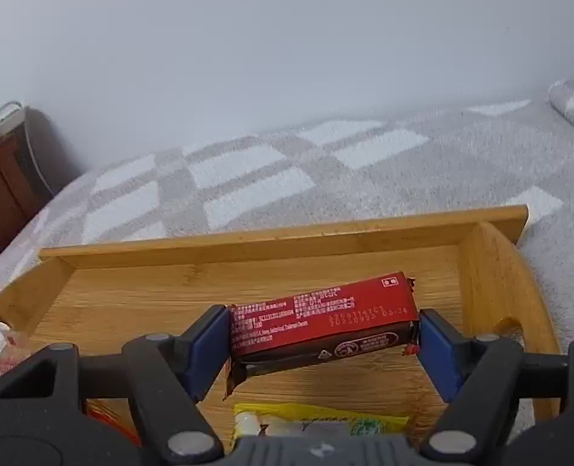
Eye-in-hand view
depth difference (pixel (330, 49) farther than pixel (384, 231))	23 cm
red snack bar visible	YES
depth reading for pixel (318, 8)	46 cm
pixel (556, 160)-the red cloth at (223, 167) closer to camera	not in the image
